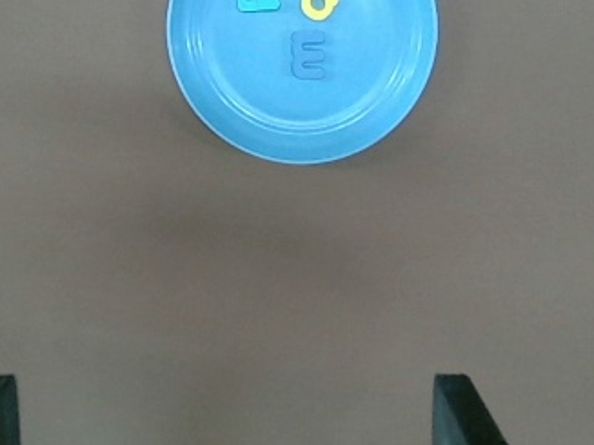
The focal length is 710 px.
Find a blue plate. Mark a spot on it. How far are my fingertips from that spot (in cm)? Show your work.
Where the fingertips would meet: pixel (228, 390), depth ~ 16.4 cm
Blue plate: pixel (300, 17), depth ~ 53.2 cm
Forward = object depth - fingertip depth = 53.2 - 16.4 = 36.8 cm
Right of the fingertips ~ 3.1 cm
Down from the fingertips ~ -14.3 cm
Distance = sqrt(forward**2 + right**2 + down**2) = sqrt(36.8**2 + 3.1**2 + (-14.3)**2) = 39.6 cm
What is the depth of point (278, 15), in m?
0.531
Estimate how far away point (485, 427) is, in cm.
12.5
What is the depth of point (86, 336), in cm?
59.8
